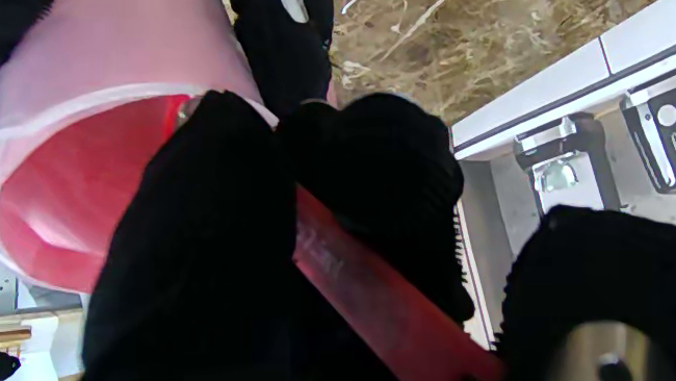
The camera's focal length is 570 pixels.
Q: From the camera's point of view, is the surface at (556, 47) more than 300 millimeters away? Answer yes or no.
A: yes
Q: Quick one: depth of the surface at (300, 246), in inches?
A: 3.4 inches
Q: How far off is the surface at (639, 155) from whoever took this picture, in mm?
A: 559 millimeters
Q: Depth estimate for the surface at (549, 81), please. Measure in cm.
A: 61.1 centimeters
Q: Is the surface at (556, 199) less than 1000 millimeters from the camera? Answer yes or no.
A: yes
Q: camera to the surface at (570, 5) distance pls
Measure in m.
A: 0.446 meters
